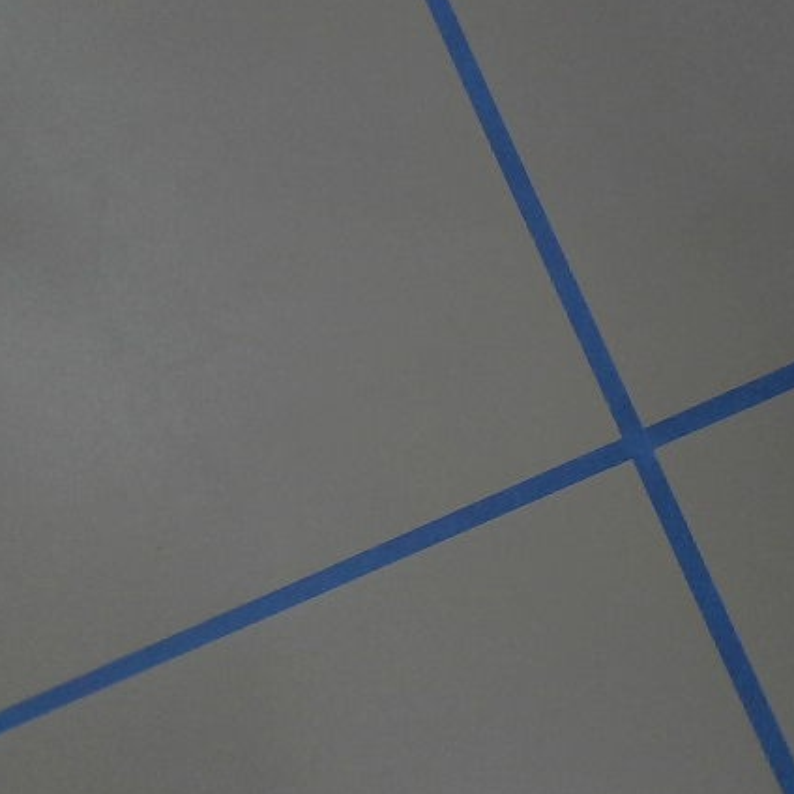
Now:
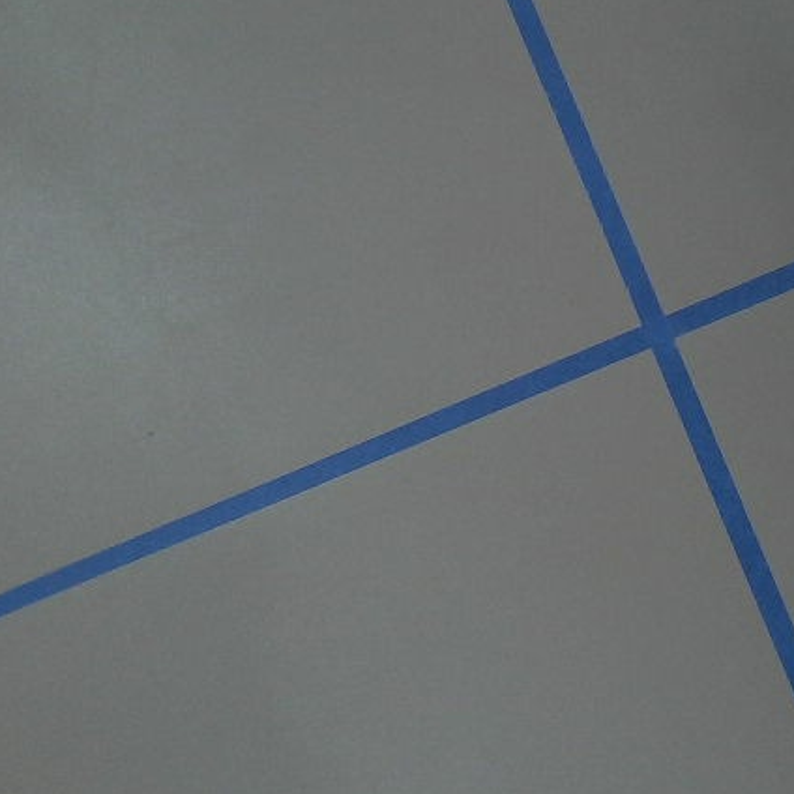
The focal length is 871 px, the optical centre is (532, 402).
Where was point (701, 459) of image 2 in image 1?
[683, 565]
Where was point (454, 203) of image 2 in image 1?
[442, 324]
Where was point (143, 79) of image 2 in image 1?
[149, 212]
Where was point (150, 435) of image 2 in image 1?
[159, 549]
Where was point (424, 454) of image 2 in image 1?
[419, 564]
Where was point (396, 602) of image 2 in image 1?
[395, 708]
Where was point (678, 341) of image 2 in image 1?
[657, 452]
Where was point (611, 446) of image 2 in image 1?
[597, 554]
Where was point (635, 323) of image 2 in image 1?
[616, 435]
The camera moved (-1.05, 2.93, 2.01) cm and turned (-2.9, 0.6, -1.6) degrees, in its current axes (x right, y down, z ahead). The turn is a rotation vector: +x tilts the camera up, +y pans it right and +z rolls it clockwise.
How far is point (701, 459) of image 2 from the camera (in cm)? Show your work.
Match in image 1: (683, 565)
Lens distortion: small
With the camera's turn undone = (683, 565) rotated by (2.9, -0.6, 1.6) degrees = (668, 523)
Parallax in y = 523 − 459 = 64 px
Pixels from centre = 523 − 402 = 121 px
Depth = (focal length × move down − pixels from centre × move ahead) / parallax = (871 × 2.93 − 121 × 2.01) / 64 = (2552.03 − 243.21) / 64 = 2308.82 / 64 = 36.1 cm
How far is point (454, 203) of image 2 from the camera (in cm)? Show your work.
Match in image 1: (442, 324)
Lens distortion: small
With the camera's turn undone = (442, 324) rotated by (2.9, -0.6, 1.6) degrees = (435, 277)
Parallax in y = 277 − 203 = 74 px
Pixels from centre = 277 − 402 = -125 px
Depth = (focal length × move down − pixels from centre × move ahead) / parallax = (871 × 2.93 − (-125) × 2.01) / 74 = (2552.03 − (-251.25)) / 74 = 2803.28 / 74 = 37.9 cm
